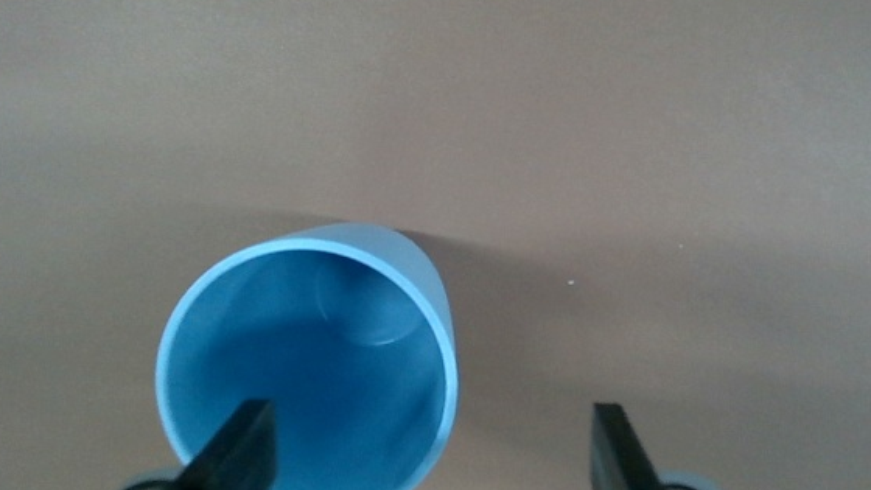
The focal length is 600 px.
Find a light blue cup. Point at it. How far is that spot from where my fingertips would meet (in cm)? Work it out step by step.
Where the fingertips would meet: at (438, 422), depth ~ 16.4 cm
Light blue cup: at (324, 321), depth ~ 26.0 cm
Forward = object depth - fingertip depth = 26.0 - 16.4 = 9.6 cm
Right of the fingertips ~ -5.6 cm
Down from the fingertips ~ -0.9 cm
Straight-line distance = sqrt(forward**2 + right**2 + down**2) = sqrt(9.6**2 + (-5.6)**2 + (-0.9)**2) = 11.2 cm
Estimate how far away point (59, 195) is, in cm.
25.8
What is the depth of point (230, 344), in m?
0.192
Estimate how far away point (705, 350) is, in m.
0.260
